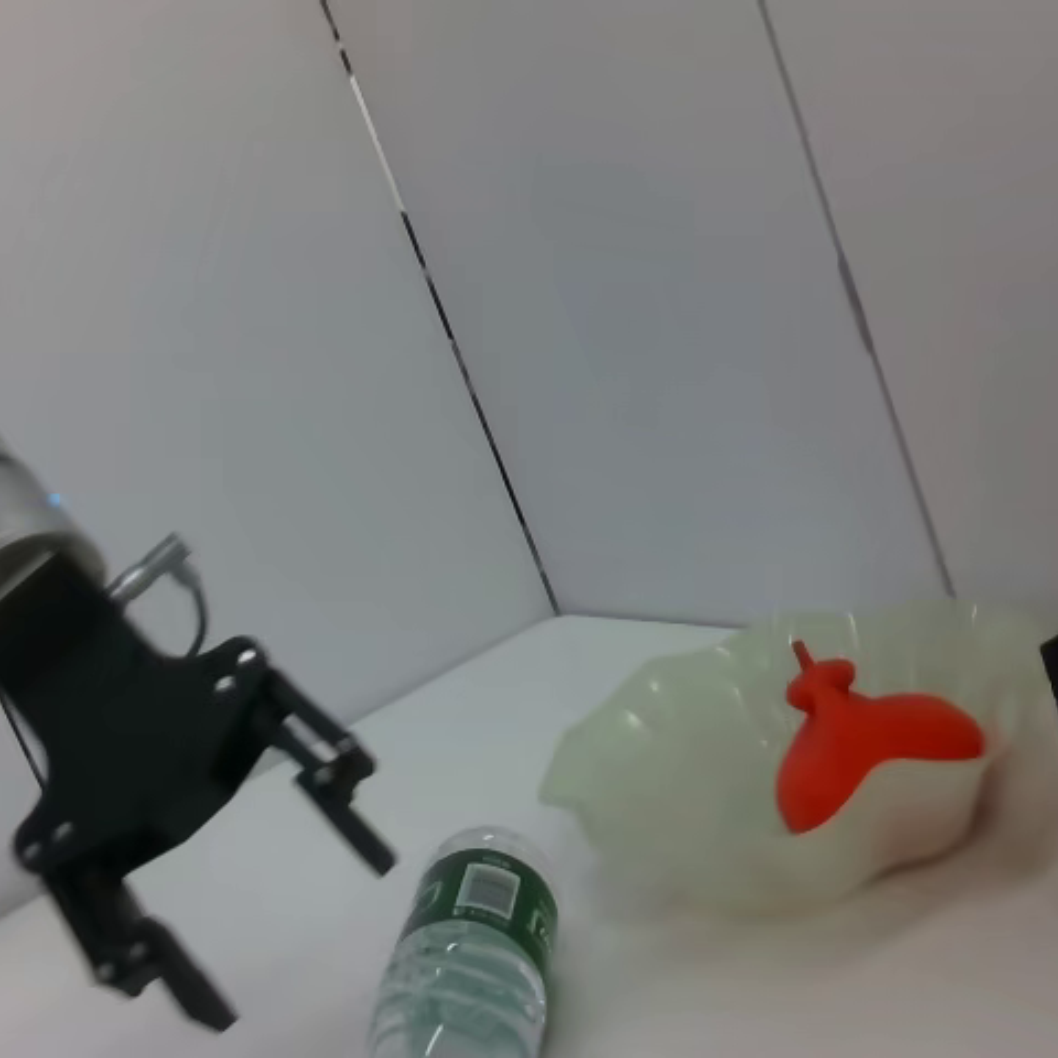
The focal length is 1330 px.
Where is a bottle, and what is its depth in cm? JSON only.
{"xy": [463, 981], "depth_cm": 46.7}
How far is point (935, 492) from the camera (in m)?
0.67
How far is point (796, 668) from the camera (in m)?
0.66
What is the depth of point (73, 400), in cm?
90.2
